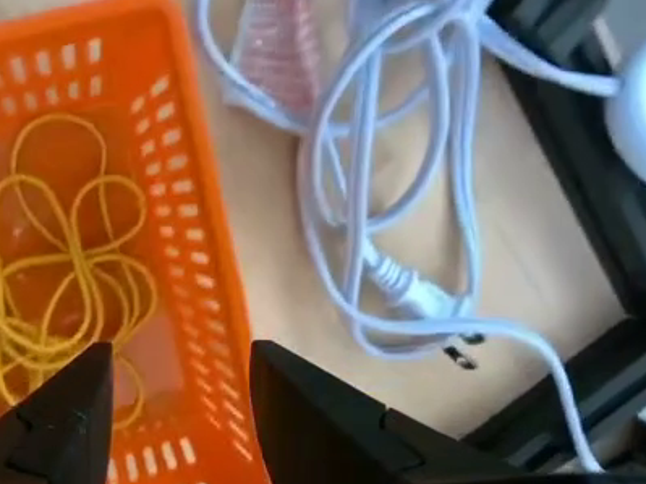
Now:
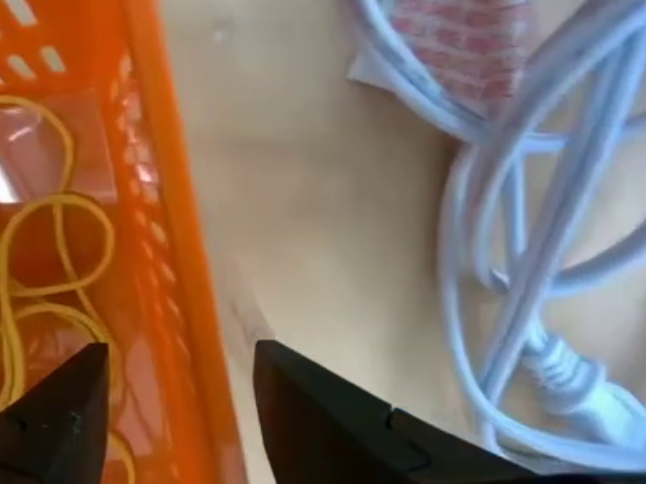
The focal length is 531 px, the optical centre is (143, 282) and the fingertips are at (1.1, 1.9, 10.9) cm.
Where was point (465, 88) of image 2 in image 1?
[290, 101]
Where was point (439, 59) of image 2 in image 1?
[270, 85]
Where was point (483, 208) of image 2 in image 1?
[315, 176]
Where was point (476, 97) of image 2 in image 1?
[298, 106]
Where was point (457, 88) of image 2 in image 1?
[285, 102]
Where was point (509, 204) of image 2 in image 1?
[333, 173]
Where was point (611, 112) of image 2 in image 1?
[366, 111]
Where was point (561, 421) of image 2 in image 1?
[397, 311]
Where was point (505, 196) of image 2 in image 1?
[330, 168]
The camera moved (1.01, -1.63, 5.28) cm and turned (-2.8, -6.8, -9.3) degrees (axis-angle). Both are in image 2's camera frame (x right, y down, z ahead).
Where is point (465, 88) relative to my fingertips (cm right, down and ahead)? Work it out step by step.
Same point in image 1: (290, 101)
Lens distortion: small
Corrected for the turn = (290, 101) rotated by (2.8, 6.8, 9.3) degrees = (395, 96)
Disparity in x = 395 - 465 = -70 px
Pixels from centre = 395 - 143 = 252 px
Depth = (focal length * move right - pixels from centre * move ahead) / disparity = (531 * 1.01 - 252 * 5.28) / (-70) = (536.31 - 1330.56) / (-70) = -794.25 / (-70) = 11.3 cm
Right of the camera ≈ 7.0 cm
Down from the camera ≈ -4.2 cm
Offset = (right, down, depth) - fingertips = (7.0, -4.2, 11.3) - (1.1, 1.9, 10.9) = (5.9, -6.1, 0.4) cm
Would the fingertips close on that exact spot? no
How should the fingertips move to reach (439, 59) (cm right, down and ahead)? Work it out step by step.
Same point in image 1: (270, 85)
Lens distortion: small
Corrected for the turn = (270, 85) rotated by (2.8, 6.8, 9.3) degrees = (377, 76)
Disparity in x = 377 - 439 = -62 px
Pixels from centre = 377 - 143 = 234 px
Depth = (focal length * move right - pixels from centre * move ahead) / disparity = (531 * 1.01 - 234 * 5.28) / (-62) = (536.31 - 1235.52) / (-62) = -699.21 / (-62) = 11.3 cm
Right of the camera ≈ 6.4 cm
Down from the camera ≈ -4.9 cm
Offset = (right, down, depth) - fingertips = (6.4, -4.9, 11.3) - (1.1, 1.9, 10.9) = (5.3, -6.8, 0.4) cm
Would the fingertips close on that exact spot? no
